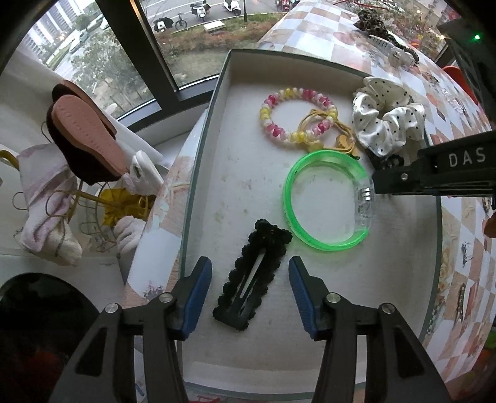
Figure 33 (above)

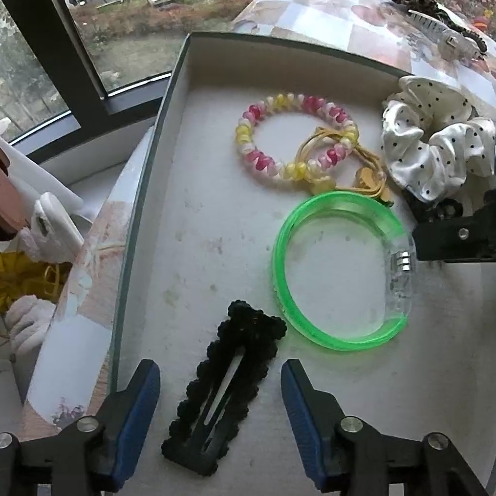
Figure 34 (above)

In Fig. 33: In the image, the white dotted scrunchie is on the right.
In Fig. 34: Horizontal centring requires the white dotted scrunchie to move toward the left.
